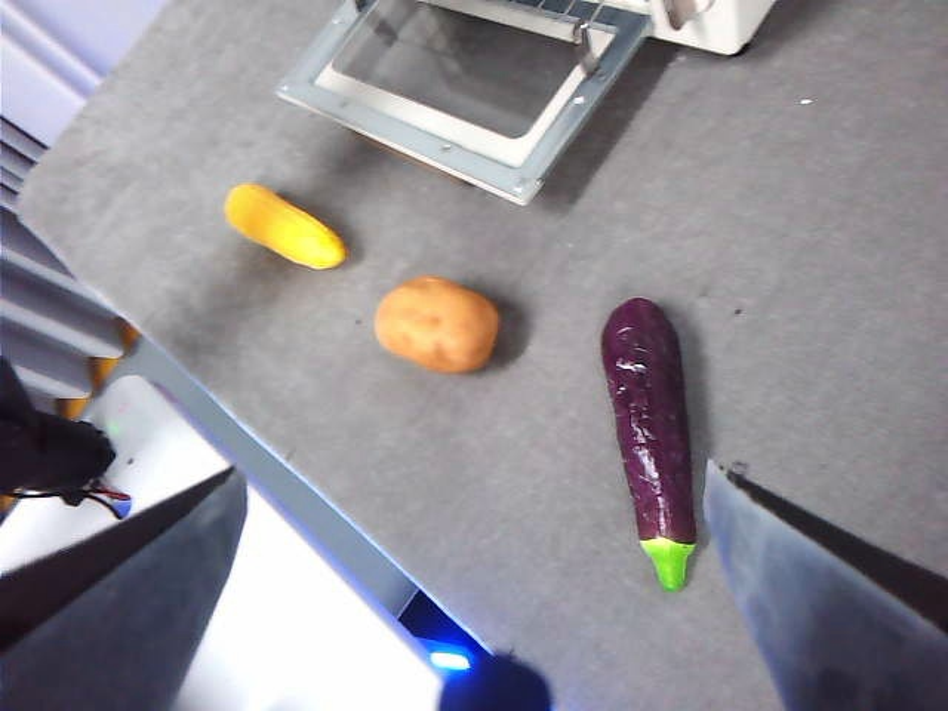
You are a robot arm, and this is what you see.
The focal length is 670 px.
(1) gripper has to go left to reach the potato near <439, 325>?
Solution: yes
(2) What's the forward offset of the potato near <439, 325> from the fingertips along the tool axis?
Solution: That'd be 293 millimetres.
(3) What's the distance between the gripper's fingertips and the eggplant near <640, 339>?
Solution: That's about 276 millimetres.
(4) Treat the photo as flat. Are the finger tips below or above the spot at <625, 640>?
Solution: The finger tips appear above the spot at <625, 640> in the photo.
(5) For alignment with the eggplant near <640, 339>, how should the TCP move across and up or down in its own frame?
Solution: It's 92 millimetres right and 62 millimetres down.
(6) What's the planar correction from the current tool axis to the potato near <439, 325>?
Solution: Move 29 millimetres left and 66 millimetres down.
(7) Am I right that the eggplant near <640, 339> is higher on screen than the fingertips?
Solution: Yes.
